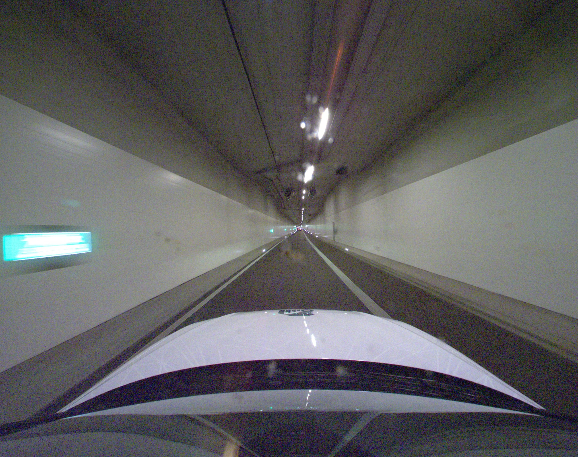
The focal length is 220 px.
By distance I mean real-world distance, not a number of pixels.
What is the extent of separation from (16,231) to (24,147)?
1.00 metres

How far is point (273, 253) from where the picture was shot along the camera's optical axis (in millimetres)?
14131

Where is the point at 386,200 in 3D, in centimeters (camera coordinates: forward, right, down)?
(1016, 437, -126)

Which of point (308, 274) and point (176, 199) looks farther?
point (308, 274)

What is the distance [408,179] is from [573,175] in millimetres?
4866

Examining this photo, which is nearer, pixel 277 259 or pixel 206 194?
pixel 206 194

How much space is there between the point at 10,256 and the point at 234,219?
8946 millimetres

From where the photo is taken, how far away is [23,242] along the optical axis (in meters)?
2.54

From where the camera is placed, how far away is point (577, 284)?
3.34 meters

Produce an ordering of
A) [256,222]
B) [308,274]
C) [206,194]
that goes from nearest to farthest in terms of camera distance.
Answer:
[308,274] → [206,194] → [256,222]

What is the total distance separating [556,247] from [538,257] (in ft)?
1.10

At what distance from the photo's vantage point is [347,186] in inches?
691

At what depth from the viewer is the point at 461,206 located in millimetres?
5583

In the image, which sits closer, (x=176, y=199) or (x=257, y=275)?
(x=176, y=199)

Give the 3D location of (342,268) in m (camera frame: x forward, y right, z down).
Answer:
(7.94, 1.81, 1.51)

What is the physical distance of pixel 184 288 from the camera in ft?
19.3

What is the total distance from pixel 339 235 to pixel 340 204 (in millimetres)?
3227

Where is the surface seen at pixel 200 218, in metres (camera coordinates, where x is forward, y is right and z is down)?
(7.26, -3.12, -0.28)

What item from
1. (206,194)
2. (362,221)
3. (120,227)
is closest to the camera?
(120,227)

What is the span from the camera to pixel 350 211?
1683 centimetres

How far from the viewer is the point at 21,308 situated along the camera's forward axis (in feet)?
8.13

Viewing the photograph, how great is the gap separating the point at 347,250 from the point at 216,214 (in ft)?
29.3

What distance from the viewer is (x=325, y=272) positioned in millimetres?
7400
